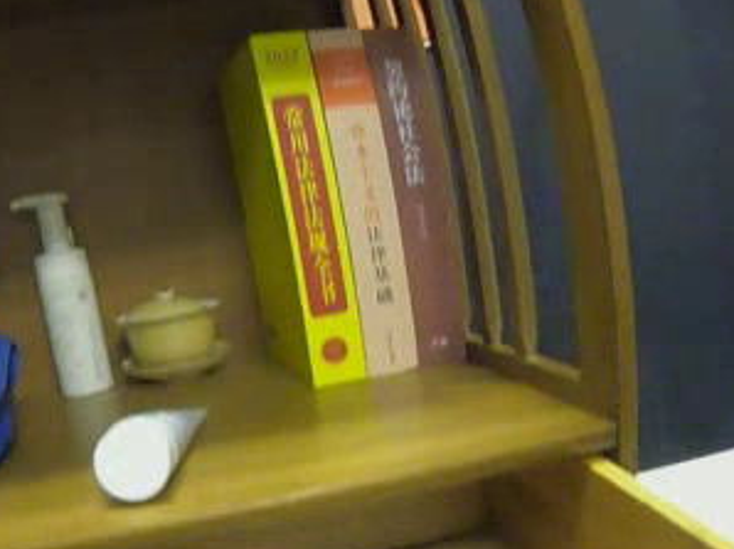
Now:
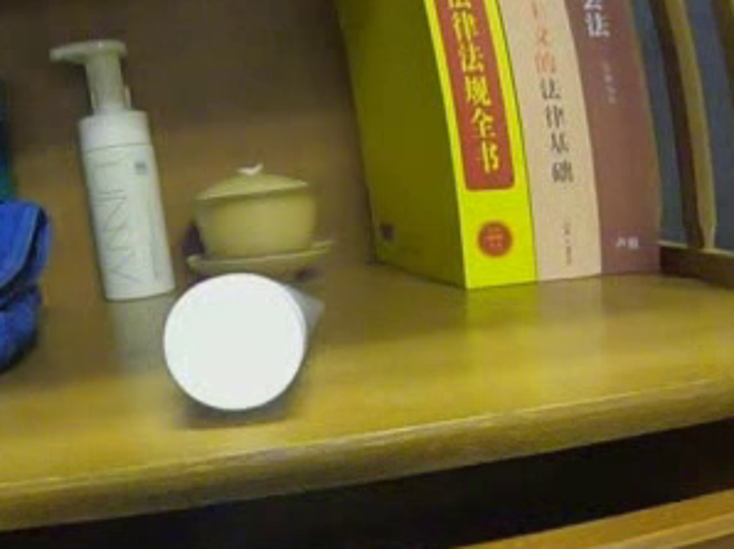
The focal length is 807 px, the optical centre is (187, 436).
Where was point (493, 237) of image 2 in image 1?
[333, 349]
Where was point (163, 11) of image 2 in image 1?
[95, 153]
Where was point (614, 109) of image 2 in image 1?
[428, 241]
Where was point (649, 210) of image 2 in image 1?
[457, 312]
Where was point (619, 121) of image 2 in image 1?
[432, 250]
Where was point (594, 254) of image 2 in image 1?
[412, 354]
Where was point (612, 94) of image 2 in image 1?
[426, 230]
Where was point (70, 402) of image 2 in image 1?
[44, 489]
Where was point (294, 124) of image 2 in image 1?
[200, 246]
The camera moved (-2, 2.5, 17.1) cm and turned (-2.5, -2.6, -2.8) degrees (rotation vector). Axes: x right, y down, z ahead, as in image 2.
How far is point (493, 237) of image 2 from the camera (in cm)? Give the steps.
Match in image 1: (333, 349)
Lens distortion: too large to triangulate
Depth by eye ≈ 36.5 cm
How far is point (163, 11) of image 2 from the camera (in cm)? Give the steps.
Match in image 1: (95, 153)
Lens distortion: too large to triangulate
Depth by eye ≈ 47.1 cm
